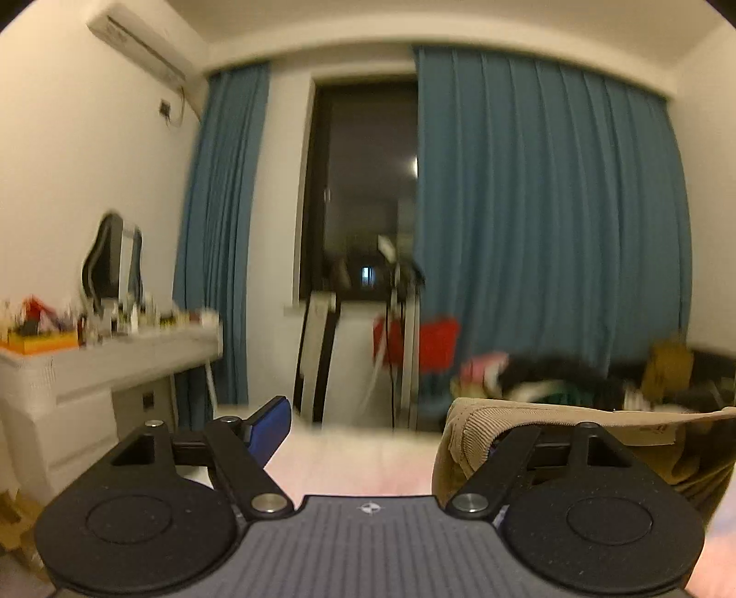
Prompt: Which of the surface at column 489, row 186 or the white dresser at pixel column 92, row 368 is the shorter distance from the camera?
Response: The white dresser at pixel column 92, row 368, it seems.

